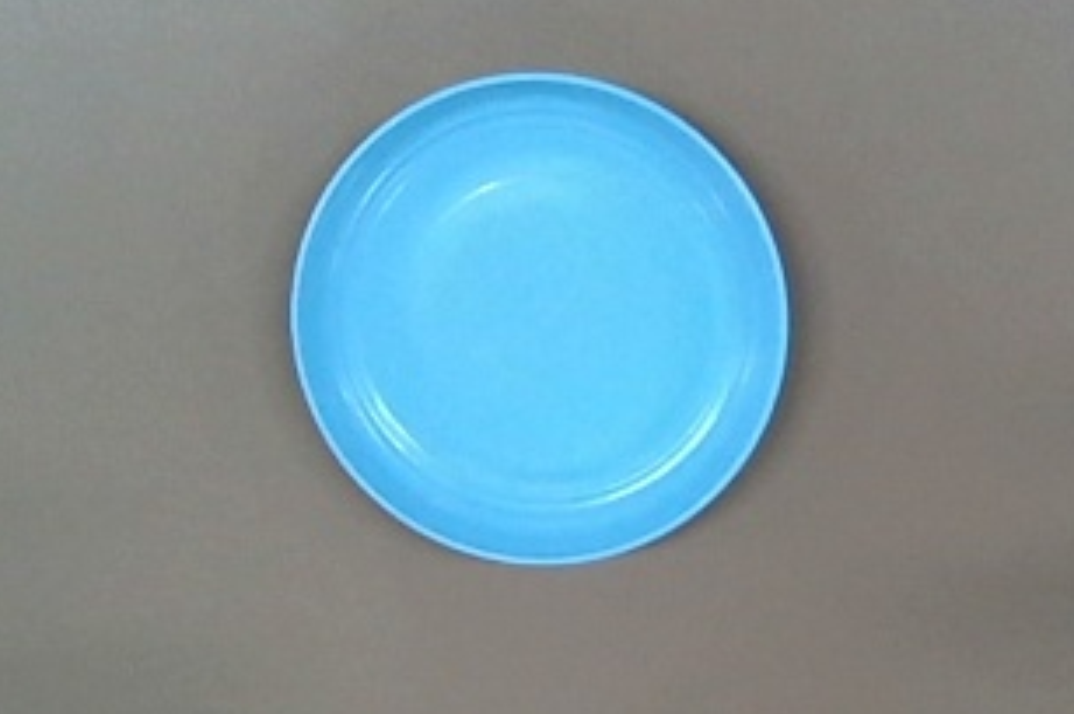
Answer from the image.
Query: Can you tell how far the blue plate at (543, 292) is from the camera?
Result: about 55.2 cm
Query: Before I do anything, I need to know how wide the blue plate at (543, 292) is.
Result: about 19.8 cm
